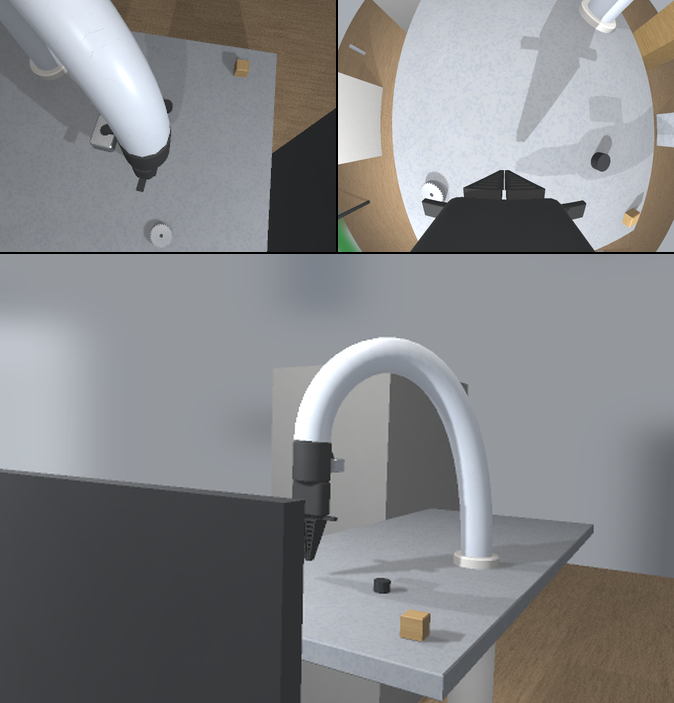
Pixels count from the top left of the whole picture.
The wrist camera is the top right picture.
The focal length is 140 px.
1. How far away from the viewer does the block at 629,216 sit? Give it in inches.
6.2 inches
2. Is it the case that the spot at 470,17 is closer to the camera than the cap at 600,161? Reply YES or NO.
NO
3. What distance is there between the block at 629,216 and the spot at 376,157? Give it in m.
1.962 metres
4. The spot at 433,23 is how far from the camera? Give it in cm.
18.8 centimetres
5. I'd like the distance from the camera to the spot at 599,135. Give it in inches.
7.1 inches
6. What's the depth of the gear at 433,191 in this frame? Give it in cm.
17.0 centimetres
